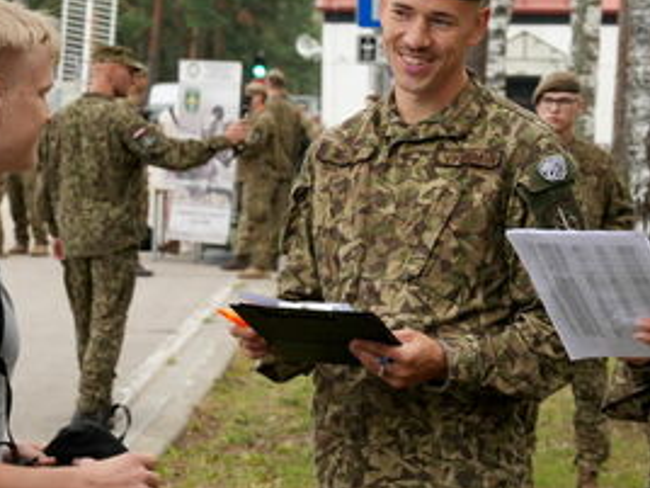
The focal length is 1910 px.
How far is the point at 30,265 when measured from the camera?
22045mm

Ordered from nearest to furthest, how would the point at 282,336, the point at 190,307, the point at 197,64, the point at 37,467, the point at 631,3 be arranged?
1. the point at 37,467
2. the point at 282,336
3. the point at 631,3
4. the point at 190,307
5. the point at 197,64

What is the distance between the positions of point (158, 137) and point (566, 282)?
7.73 m

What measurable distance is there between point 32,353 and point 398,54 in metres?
10.5

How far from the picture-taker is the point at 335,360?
4.13 meters

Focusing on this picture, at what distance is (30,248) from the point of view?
946 inches

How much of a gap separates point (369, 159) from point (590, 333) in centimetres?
77

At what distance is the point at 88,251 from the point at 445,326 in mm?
7165

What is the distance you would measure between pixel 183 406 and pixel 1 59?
9313 millimetres

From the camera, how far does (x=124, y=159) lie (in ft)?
37.4

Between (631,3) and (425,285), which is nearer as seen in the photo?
(425,285)

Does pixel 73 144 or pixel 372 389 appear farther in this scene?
pixel 73 144

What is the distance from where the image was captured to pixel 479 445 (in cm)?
433

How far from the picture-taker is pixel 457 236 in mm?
4284

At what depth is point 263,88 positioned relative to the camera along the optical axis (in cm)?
2186

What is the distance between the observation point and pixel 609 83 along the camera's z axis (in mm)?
57832

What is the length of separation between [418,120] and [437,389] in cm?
65

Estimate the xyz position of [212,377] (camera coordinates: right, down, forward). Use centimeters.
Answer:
(-81, 96, 1373)

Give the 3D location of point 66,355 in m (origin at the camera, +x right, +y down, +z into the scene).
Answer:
(-1.96, 0.85, 14.47)

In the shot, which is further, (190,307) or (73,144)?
(190,307)

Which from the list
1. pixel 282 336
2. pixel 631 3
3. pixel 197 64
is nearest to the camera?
pixel 282 336

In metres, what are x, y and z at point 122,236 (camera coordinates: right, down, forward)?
(-1.19, -0.04, 11.26)

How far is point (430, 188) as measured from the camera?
14.2 feet
